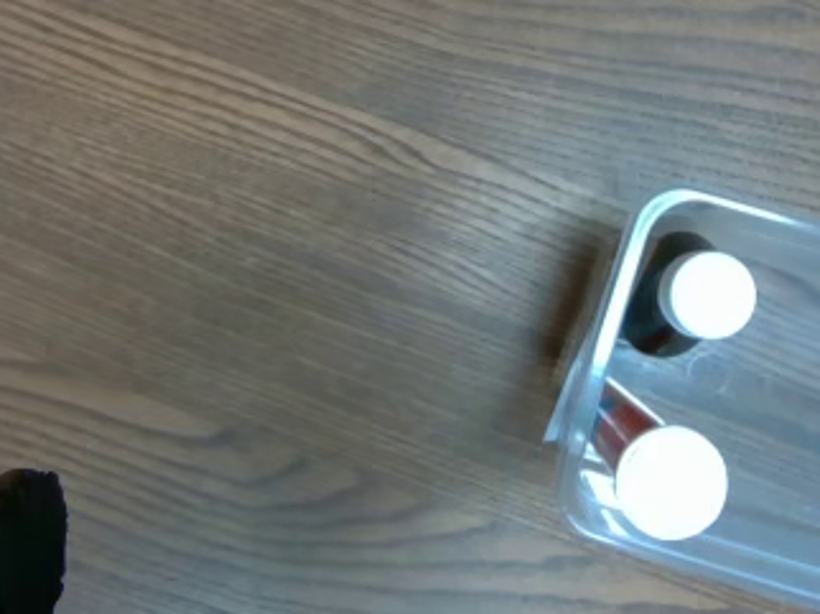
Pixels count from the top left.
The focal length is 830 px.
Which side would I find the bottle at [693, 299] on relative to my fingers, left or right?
Right!
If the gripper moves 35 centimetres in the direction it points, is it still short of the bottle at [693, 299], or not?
no
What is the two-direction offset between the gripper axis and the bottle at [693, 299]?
Right 8.0 centimetres, down 7.3 centimetres
